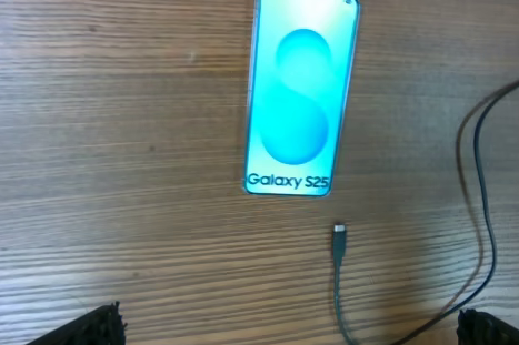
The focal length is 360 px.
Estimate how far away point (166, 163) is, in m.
0.258
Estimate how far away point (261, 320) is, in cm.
32.7
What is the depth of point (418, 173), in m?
0.314
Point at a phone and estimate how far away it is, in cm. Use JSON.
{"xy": [303, 28], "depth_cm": 24.1}
